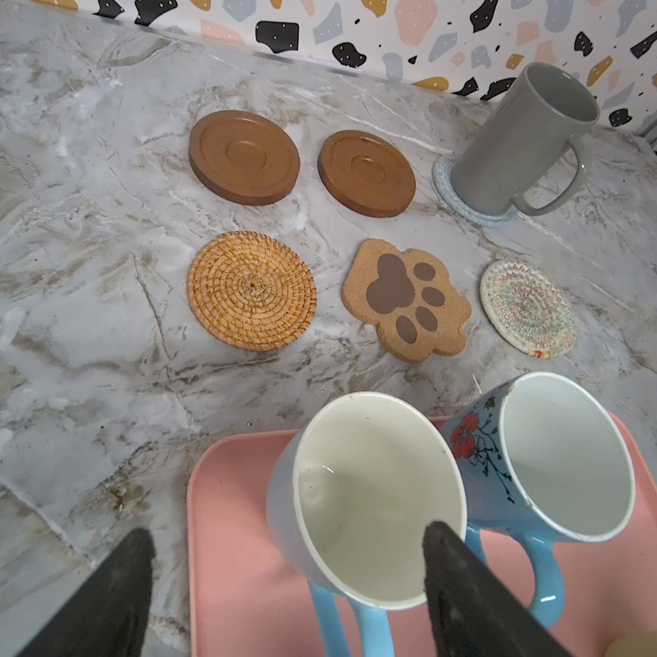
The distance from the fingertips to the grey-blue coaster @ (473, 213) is 42.8 cm.
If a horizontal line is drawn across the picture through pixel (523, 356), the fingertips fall below it.
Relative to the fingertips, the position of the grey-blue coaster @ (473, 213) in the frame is higher.
